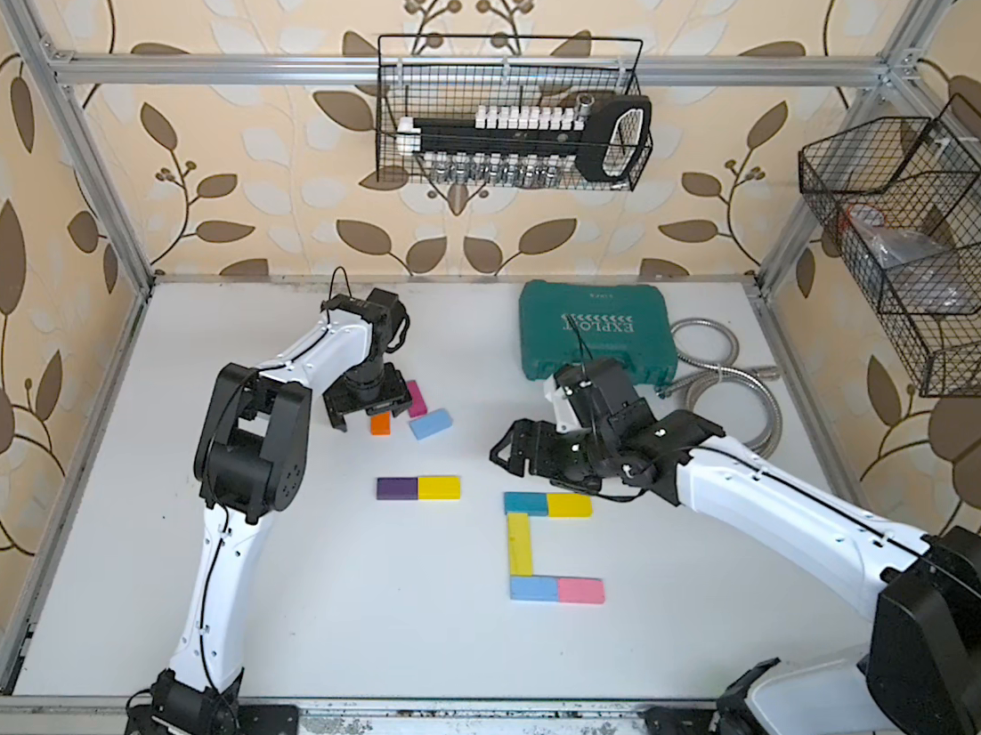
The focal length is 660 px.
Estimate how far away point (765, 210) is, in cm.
113.4
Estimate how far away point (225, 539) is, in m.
0.629
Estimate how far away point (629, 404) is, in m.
0.662
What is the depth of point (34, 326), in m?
0.949
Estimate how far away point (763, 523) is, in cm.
52.4
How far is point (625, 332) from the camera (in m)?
1.086
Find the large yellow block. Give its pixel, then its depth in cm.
(441, 487), 95.0 cm
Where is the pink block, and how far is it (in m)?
(572, 590), 0.852 m
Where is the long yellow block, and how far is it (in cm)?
(521, 524), 91.9 cm
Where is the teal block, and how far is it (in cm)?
(513, 504), 94.2 cm
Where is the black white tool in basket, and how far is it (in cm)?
(608, 137), 85.4 cm
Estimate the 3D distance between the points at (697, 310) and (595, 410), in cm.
62.5
